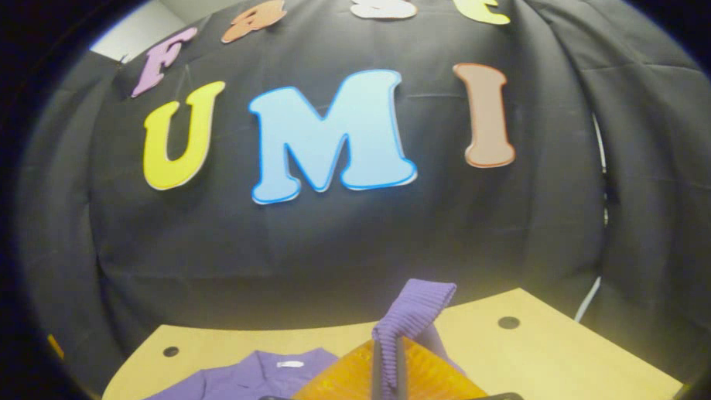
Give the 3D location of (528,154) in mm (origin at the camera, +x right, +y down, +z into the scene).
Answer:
(432, -149, 513)

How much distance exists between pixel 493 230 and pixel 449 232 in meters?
0.123

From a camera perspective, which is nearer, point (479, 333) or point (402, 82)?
point (479, 333)

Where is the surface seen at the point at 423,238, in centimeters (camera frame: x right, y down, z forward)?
(14.4, 9.2, 50.5)

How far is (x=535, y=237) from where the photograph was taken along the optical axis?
513mm

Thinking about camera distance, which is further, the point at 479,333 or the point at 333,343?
the point at 333,343

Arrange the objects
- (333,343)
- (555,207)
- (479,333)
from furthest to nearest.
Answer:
(555,207)
(333,343)
(479,333)

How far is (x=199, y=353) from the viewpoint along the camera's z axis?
0.389m

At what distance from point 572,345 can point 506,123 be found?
591 millimetres

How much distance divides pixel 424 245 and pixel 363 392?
46.2cm

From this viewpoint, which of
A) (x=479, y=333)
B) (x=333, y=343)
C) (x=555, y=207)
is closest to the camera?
(x=479, y=333)

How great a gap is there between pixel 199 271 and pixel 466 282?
660 mm

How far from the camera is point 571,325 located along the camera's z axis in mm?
304

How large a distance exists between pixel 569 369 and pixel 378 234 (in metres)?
0.488

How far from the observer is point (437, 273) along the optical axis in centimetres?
51.3

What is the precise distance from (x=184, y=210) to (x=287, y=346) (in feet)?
1.432

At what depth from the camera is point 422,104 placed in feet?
1.627

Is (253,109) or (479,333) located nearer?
(479,333)

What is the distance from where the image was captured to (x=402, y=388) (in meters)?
0.071

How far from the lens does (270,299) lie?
50.6 centimetres

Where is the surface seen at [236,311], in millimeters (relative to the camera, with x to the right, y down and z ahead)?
(-307, 297, 508)

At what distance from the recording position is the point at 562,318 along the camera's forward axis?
0.339 m

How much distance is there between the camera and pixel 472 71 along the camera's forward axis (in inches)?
19.65
